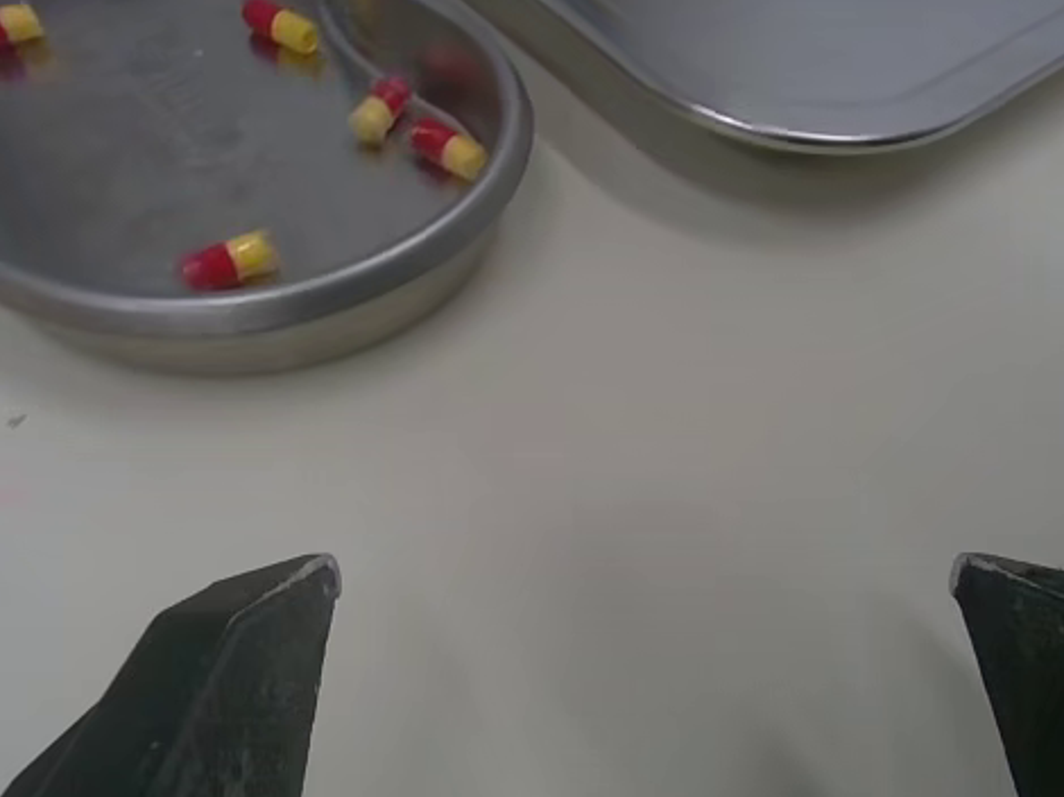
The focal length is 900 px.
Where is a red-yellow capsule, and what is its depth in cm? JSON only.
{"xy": [225, 266], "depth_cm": 16.3}
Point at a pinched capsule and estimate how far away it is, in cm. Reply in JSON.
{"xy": [385, 100], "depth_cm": 18.7}
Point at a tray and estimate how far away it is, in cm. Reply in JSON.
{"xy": [84, 157], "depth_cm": 18.2}
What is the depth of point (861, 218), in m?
0.19
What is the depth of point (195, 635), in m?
0.07
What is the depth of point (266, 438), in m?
0.15
